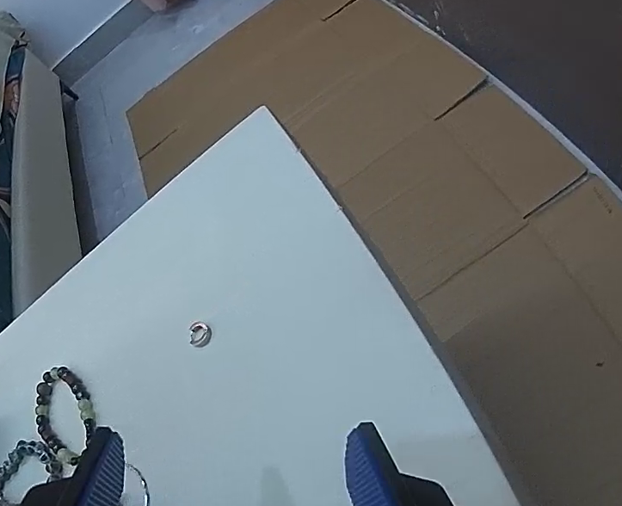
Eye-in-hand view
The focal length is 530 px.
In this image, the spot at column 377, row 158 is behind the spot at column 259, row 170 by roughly 57.0 centimetres.
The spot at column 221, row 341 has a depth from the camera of 27.5 centimetres.
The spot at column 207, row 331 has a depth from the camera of 28.0 centimetres.
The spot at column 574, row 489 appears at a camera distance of 52.1 centimetres.
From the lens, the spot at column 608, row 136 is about 61.8 centimetres away.
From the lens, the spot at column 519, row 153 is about 76.9 centimetres away.
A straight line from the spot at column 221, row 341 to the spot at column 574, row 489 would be 49.2 centimetres long.
